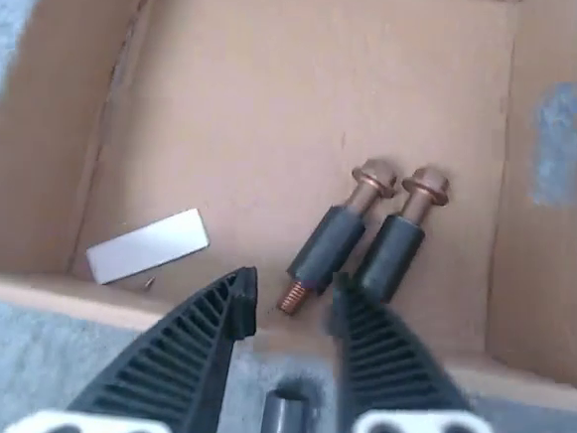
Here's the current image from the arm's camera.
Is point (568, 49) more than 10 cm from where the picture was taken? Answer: yep
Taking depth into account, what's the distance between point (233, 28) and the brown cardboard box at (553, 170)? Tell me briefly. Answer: roughly 15.6 cm
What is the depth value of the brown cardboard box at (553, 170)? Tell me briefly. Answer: 16.7 cm from the camera.
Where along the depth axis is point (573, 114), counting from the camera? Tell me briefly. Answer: 16.0 cm.
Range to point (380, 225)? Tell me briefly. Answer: 20.0 cm or so.
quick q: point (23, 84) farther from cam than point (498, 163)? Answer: nope
